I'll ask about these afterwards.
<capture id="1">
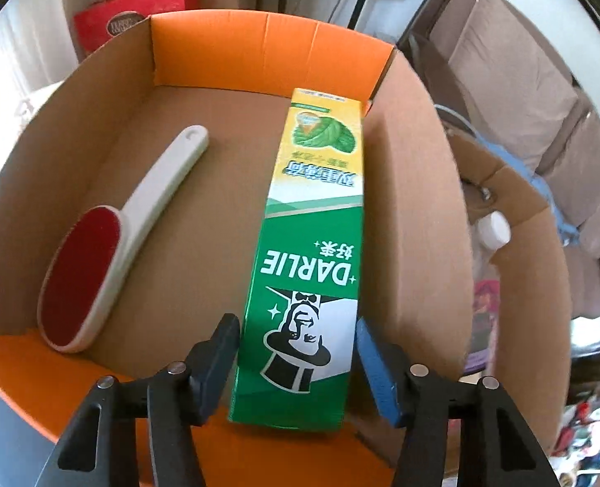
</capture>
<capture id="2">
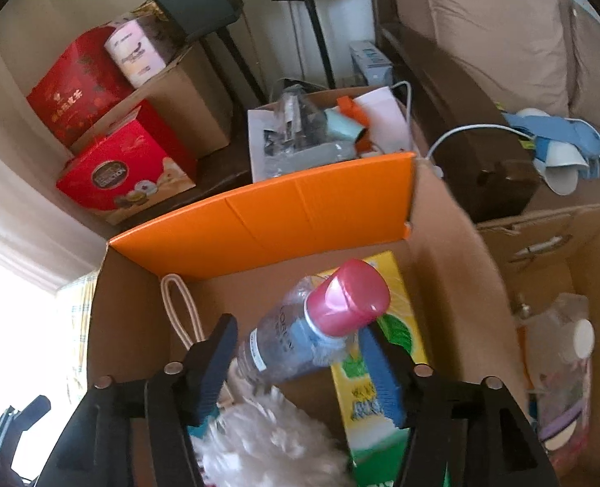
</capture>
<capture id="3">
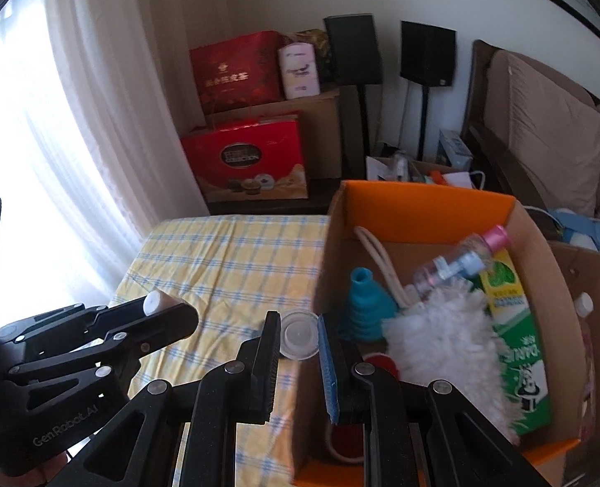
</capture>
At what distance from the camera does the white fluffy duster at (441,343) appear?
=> Somewhere near 16.7 cm.
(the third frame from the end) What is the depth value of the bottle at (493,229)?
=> Around 15.7 cm.
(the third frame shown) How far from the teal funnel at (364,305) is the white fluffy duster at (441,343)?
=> Somewhere around 7.7 cm.
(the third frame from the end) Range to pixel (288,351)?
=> Approximately 10.9 cm.
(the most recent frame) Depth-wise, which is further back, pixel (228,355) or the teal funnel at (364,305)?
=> Pixel (228,355) is the more distant one.
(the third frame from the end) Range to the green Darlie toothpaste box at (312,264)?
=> That's 12.6 cm.
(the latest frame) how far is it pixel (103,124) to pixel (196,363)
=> approx 40.5 cm
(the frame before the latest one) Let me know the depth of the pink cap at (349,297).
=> I'd say 9.4 cm.
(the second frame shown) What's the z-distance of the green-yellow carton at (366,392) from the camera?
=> It's about 12.1 cm away.
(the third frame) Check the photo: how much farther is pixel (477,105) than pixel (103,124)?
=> Something like 39.7 cm.
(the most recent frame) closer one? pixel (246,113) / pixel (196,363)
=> The closer one is pixel (196,363).
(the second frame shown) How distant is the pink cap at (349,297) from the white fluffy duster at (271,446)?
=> Roughly 8.3 cm.
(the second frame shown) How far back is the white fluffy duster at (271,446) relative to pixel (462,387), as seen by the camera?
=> My estimate is 3.1 cm.
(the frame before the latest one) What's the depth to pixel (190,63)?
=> The depth is 42.2 cm.
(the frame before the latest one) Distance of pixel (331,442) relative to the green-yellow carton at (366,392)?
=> Looks like 3.7 cm.
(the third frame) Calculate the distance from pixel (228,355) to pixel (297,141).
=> Roughly 50.0 cm in a straight line.
